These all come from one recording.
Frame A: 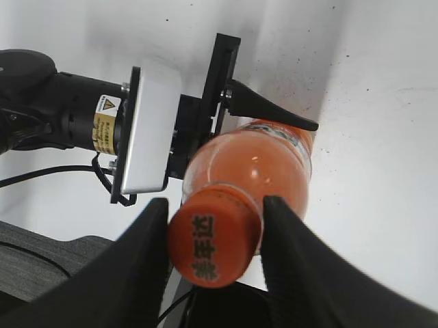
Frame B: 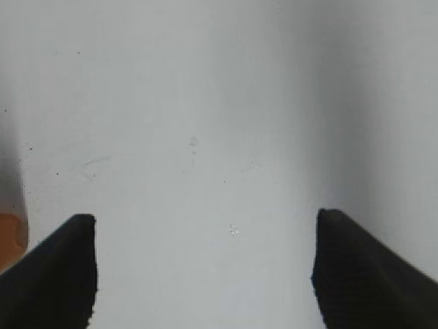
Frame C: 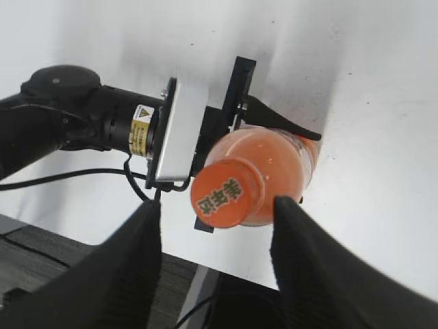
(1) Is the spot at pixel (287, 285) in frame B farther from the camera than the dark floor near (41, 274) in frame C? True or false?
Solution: false
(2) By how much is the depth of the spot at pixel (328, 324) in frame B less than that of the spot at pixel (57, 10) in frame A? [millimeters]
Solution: 275
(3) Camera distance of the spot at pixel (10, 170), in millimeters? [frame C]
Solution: 252
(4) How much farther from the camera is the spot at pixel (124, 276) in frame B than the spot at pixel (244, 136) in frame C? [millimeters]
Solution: 227
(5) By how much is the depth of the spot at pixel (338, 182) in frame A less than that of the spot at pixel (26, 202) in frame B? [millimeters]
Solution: 95
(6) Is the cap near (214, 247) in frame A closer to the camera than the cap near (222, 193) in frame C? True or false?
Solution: true
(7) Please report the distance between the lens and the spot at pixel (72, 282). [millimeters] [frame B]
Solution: 101
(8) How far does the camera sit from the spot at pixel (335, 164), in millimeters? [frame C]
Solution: 362
